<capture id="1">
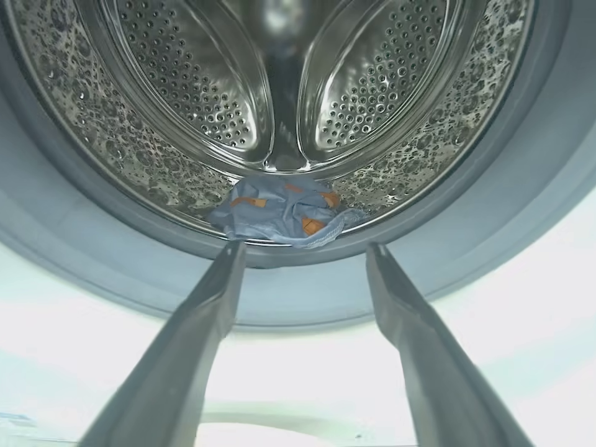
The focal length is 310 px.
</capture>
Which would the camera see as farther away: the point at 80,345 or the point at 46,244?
point at 80,345
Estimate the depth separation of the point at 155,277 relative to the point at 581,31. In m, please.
0.108
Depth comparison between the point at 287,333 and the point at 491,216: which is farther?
point at 287,333
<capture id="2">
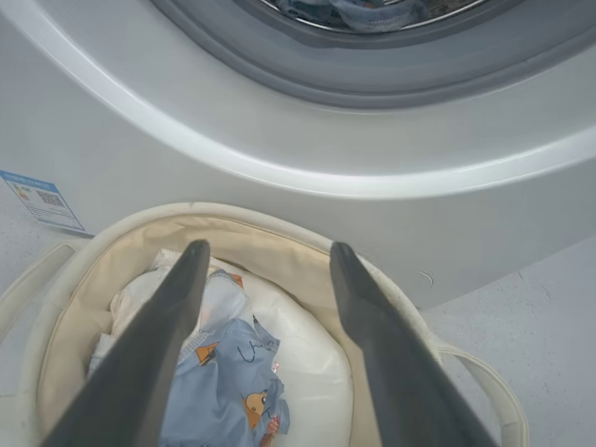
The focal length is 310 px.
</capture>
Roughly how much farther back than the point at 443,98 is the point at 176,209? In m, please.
0.076
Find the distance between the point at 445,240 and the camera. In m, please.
0.353
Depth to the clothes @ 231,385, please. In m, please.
0.253
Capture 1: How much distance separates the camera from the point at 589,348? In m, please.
0.251
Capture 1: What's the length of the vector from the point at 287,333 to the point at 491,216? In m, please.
0.177
